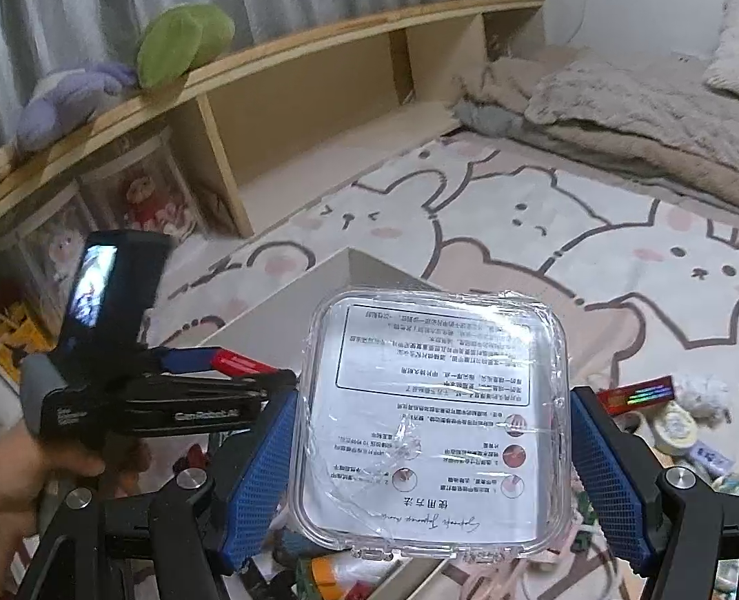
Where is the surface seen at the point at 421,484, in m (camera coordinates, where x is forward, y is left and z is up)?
(0.100, -0.012, -0.047)

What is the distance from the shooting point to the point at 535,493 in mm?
97

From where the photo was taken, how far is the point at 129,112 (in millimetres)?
463

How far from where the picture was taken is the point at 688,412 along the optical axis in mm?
320

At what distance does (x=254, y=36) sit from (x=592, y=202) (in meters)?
0.823

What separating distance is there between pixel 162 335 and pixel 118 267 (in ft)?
1.396

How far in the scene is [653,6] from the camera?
28.90 inches

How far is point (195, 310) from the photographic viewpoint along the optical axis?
588 mm

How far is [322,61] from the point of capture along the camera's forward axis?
2.971 feet

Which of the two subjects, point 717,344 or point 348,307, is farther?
point 717,344

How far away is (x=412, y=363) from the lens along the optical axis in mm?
111

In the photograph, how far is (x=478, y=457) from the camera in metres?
0.101

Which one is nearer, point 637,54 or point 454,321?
point 454,321

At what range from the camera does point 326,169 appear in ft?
2.755

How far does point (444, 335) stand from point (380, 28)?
2.473 ft

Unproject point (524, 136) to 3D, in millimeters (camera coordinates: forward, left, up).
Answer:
(807, -320, 346)

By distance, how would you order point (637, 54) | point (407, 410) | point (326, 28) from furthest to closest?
point (637, 54)
point (326, 28)
point (407, 410)

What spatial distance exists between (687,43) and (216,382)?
4.101 feet

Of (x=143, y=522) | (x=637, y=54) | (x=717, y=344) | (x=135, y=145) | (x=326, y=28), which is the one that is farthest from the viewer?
(x=637, y=54)

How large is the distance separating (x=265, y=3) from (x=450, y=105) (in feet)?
1.822

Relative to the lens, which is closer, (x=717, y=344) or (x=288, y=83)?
(x=717, y=344)

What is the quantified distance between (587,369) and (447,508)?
39.2 centimetres

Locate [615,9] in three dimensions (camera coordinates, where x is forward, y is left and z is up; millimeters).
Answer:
(821, -644, 804)
